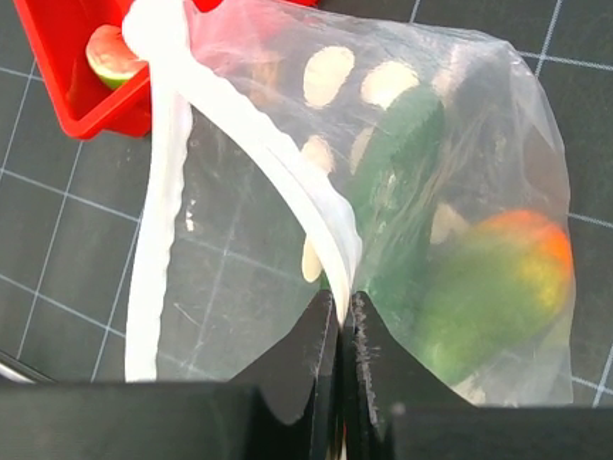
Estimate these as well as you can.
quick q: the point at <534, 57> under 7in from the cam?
no
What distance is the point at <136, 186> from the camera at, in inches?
That's 21.7in.
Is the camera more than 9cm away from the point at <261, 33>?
yes
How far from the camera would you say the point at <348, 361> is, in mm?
Its depth is about 92mm.
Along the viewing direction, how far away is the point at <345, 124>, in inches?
Depth: 7.6in.
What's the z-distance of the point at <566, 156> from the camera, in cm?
It's 38.2cm away.
